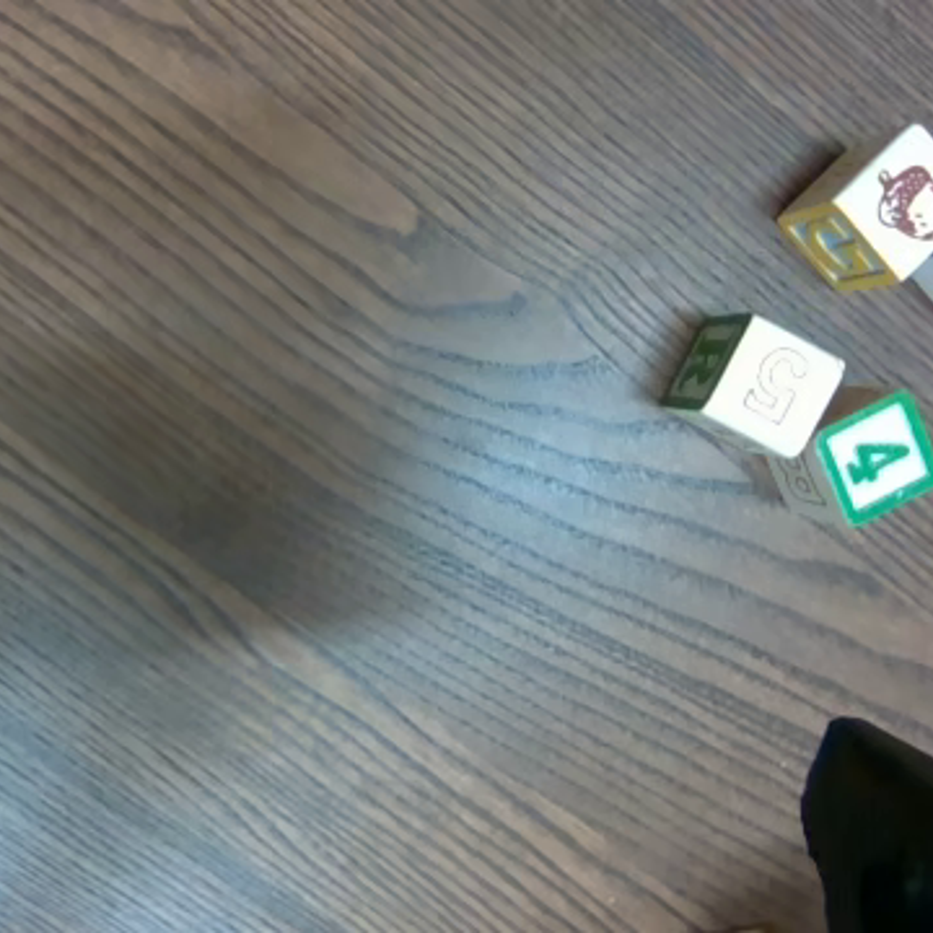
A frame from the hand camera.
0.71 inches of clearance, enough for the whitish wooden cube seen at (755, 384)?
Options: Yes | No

No

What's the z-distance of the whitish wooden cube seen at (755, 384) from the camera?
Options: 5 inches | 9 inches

9 inches

